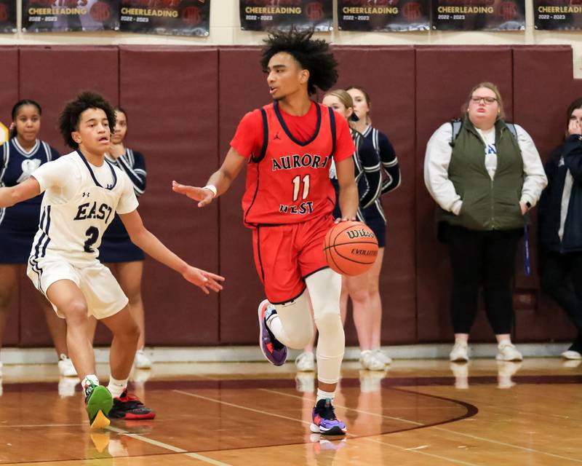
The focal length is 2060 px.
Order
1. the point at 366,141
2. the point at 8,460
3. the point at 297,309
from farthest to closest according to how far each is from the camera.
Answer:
the point at 366,141
the point at 297,309
the point at 8,460

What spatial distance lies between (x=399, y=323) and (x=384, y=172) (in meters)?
1.29

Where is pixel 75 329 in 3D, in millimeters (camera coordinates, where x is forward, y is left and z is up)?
(10273, 1074, -480)

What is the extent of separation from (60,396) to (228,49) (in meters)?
5.10

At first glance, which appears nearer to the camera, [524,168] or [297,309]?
[297,309]

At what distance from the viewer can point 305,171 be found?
33.7 ft

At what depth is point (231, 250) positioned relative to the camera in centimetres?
1722

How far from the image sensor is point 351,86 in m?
17.0

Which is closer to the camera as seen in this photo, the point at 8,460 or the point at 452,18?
the point at 8,460

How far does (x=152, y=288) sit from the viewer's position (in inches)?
675

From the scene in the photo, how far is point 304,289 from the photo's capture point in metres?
10.3

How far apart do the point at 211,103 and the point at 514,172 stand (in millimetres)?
2608

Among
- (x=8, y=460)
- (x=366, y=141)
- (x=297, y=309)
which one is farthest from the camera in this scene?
(x=366, y=141)

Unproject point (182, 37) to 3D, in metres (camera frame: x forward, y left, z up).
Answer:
(17.55, 0.92, 1.66)

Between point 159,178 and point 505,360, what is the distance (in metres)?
3.23

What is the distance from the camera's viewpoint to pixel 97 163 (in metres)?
10.9

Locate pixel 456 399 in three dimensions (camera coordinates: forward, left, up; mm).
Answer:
(12312, -988, -992)

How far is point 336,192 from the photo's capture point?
15.1 m

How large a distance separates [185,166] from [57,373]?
7.72 ft

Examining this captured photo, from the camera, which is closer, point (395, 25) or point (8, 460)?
point (8, 460)

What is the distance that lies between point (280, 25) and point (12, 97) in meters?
2.38

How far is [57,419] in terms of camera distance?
10984 millimetres

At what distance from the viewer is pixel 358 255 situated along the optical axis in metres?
9.72
